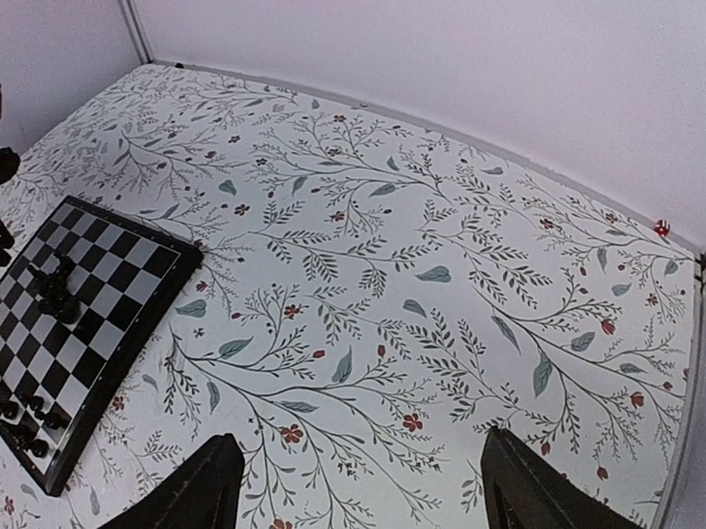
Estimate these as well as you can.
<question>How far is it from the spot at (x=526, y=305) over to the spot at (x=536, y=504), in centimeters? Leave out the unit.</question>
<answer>27.1</answer>
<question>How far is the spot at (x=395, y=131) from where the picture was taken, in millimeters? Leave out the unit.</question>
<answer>463</answer>
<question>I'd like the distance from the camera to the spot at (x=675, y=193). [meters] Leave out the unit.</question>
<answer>0.330</answer>
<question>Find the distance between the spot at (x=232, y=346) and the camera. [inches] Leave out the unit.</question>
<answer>11.9</answer>
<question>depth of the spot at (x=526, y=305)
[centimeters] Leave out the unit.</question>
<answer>30.9</answer>
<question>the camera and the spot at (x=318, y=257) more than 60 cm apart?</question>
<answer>No</answer>
